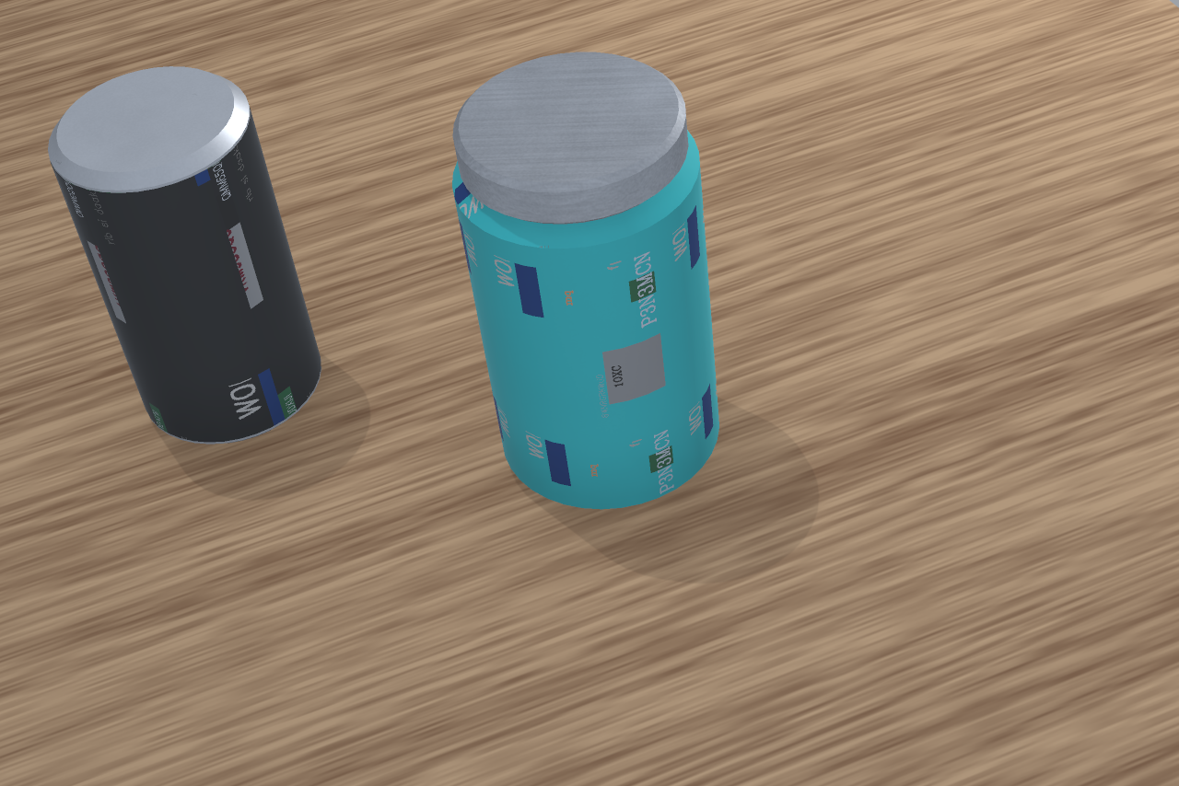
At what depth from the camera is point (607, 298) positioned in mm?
532

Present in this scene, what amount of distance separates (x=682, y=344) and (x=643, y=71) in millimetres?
85

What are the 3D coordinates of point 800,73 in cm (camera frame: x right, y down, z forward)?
(9.1, -13.8, 77.4)

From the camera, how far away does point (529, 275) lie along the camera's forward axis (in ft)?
1.735

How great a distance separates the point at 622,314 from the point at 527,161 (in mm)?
55

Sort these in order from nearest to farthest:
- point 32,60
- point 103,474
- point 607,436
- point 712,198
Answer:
1. point 607,436
2. point 103,474
3. point 712,198
4. point 32,60

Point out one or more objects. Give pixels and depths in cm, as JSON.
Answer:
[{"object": "can", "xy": [189, 251], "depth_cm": 58.1}]

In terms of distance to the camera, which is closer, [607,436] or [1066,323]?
[607,436]

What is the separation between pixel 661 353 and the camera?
1.823ft

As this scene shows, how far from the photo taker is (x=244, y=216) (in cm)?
58.8

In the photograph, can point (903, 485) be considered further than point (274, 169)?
No

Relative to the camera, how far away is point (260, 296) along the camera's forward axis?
1.995 feet

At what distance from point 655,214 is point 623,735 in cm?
15.5

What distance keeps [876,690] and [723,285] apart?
194mm

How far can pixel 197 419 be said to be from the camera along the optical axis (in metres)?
0.632

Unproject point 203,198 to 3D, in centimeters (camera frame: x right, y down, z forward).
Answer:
(-12.3, -6.2, 57.1)

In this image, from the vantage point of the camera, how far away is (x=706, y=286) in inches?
22.37

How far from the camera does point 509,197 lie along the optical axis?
51.5 centimetres
